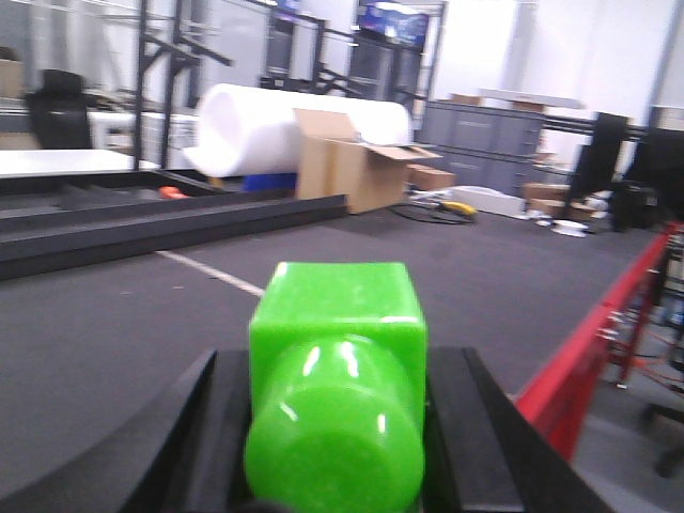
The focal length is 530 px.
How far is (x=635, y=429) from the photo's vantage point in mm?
2098

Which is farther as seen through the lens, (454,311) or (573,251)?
(573,251)

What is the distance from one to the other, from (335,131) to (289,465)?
2009 millimetres

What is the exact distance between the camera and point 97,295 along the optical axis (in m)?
1.00

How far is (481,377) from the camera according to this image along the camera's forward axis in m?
0.11

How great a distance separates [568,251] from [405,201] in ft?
2.27

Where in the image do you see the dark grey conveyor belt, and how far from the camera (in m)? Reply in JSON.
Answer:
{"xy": [108, 332], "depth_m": 0.862}

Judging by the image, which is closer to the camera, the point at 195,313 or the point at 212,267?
the point at 195,313

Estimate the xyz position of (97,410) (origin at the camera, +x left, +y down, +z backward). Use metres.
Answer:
(0.287, 0.222, -0.663)

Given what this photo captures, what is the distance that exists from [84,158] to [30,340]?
1951 mm

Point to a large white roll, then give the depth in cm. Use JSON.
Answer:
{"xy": [268, 128], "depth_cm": 193.5}

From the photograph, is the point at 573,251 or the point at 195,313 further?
the point at 573,251

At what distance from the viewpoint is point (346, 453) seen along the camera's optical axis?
0.08 metres

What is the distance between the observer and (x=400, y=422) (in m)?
0.09

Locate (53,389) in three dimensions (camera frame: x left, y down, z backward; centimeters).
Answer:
(35.9, 20.5, -69.8)

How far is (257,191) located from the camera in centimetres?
188.3

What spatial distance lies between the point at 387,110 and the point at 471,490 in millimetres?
2438

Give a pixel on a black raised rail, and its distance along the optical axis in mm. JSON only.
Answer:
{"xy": [161, 224], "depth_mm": 1236}

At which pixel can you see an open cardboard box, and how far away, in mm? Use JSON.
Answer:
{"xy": [353, 172], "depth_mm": 1807}

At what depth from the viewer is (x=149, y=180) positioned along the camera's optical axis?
2.28 metres

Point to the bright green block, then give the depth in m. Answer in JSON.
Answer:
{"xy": [337, 342], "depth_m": 0.097}

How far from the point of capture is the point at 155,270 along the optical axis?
1.14 m
